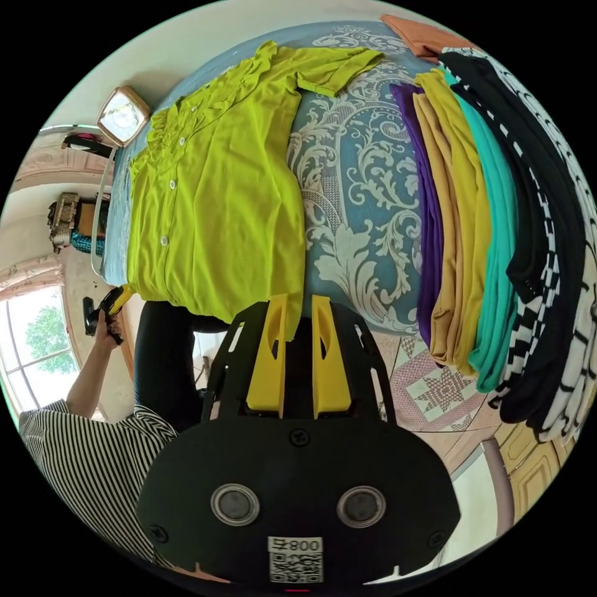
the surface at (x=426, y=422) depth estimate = 0.687 metres
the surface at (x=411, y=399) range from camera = 0.717 metres
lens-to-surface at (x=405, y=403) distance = 0.737 metres
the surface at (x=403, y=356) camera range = 0.711 metres
